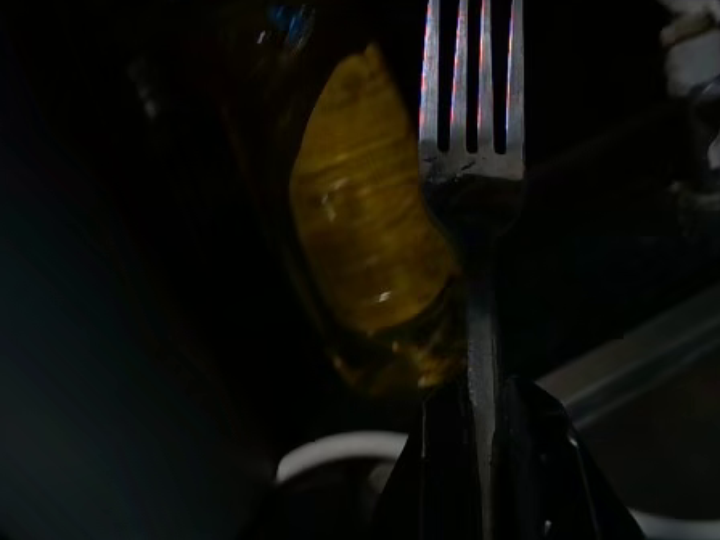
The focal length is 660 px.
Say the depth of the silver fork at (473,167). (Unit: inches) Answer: 4.6 inches.
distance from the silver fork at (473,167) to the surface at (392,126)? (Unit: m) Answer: 0.186 metres.
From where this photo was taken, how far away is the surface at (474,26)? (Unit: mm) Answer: 125 millimetres.
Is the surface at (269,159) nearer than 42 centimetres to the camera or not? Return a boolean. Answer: True
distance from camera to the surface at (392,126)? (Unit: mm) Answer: 297 millimetres.
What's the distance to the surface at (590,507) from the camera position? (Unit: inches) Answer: 2.8 inches.
